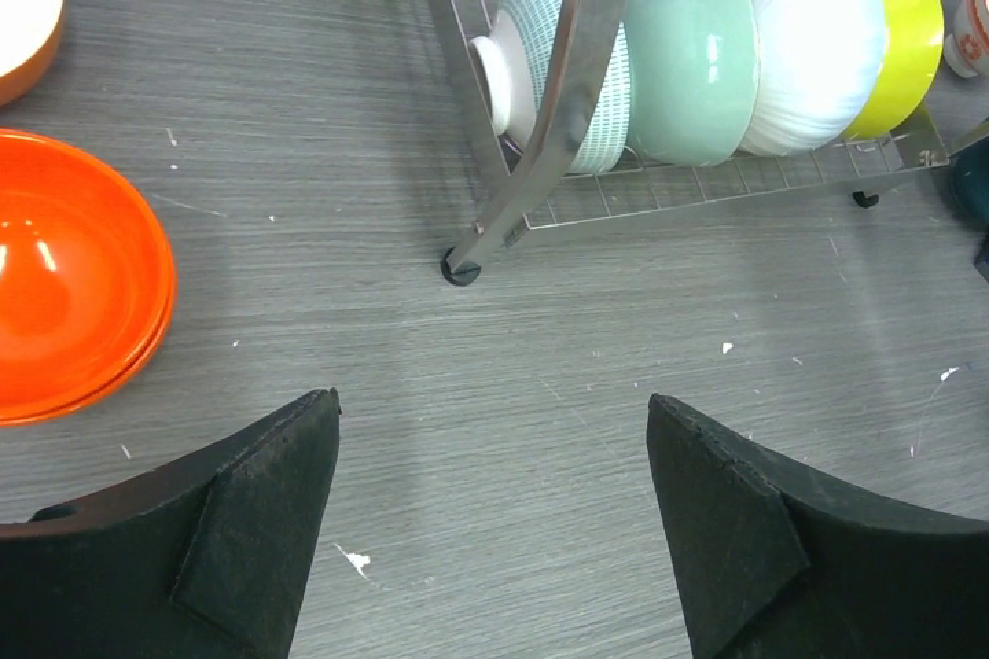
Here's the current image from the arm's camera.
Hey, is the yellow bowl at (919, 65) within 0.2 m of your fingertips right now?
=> No.
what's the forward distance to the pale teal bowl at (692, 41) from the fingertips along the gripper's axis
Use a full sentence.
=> Measured along the approach axis, the fingertips are short of the pale teal bowl at (692, 41) by 21.2 cm.
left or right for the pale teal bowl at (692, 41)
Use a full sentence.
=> From the hand's current position, the pale teal bowl at (692, 41) is to the right.
